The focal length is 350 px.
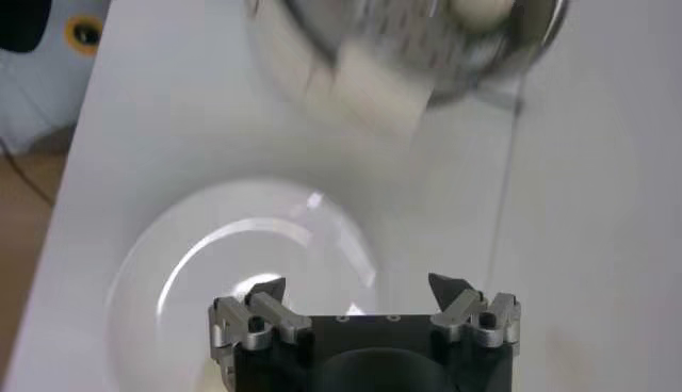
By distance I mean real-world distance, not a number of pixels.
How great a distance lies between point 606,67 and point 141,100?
0.614 meters

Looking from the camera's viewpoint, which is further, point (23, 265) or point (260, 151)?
point (23, 265)

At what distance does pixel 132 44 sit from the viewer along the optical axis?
1.239ft

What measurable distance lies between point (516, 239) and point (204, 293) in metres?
0.462

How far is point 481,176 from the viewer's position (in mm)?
562

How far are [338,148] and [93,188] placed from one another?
282 millimetres

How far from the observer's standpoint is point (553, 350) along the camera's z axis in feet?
1.534

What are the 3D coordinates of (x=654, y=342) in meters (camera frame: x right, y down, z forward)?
(0.339, 0.152, 0.379)

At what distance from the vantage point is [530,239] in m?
0.535

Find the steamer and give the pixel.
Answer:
[426, 43]

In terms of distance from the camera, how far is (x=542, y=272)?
505mm

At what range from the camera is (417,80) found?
0.900ft

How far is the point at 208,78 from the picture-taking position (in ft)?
1.334

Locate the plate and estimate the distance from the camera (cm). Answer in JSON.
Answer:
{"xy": [159, 288], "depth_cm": 38.3}

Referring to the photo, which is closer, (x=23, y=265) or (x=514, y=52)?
(x=514, y=52)

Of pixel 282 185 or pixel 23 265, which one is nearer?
pixel 282 185

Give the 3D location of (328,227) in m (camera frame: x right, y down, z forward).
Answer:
(-0.019, 0.032, 0.448)

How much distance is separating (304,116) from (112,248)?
26.5 cm

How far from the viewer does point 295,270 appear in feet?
1.458
